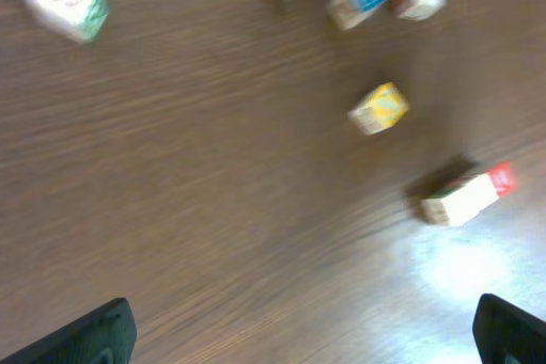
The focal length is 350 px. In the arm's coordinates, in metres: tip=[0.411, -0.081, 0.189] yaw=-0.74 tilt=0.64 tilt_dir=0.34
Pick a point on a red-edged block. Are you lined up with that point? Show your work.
Red-edged block: at (501, 175)
Going straight down, the gripper lands at: (224, 255)
Offset right in the image ≈ 0.273 m
Offset up in the image ≈ 0.077 m
Image right, in the arm's axes = (cos(yaw), sin(yaw)) = (cos(-0.74), sin(-0.74)) = (0.738, -0.674)
Image up, in the arm's axes = (-sin(yaw), cos(yaw)) = (0.674, 0.738)
Move = offset right * image right + offset up * image up = 0.273 * (0.738, -0.674) + 0.077 * (0.674, 0.738) = (0.253, -0.127) m
New position = tip + move = (0.411, -0.081) + (0.253, -0.127) = (0.664, -0.208) m
Distance to move = sqrt(0.253^2 + (-0.127)^2) = 0.283 m
Lined up (within 0.02 m)? 0.283 >= 0.02, so no
